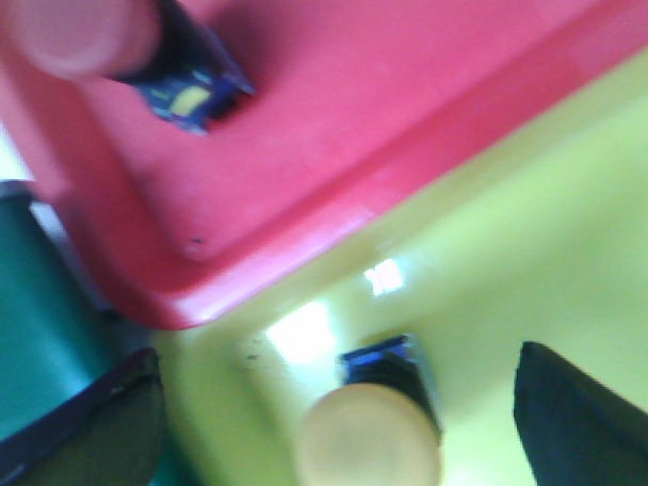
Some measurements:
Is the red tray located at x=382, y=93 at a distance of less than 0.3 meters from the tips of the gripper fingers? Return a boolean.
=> true
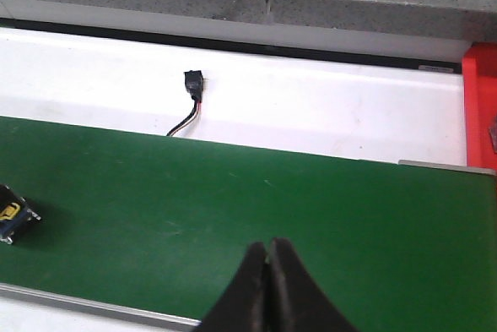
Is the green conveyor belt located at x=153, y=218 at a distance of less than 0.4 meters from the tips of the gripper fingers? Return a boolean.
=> true
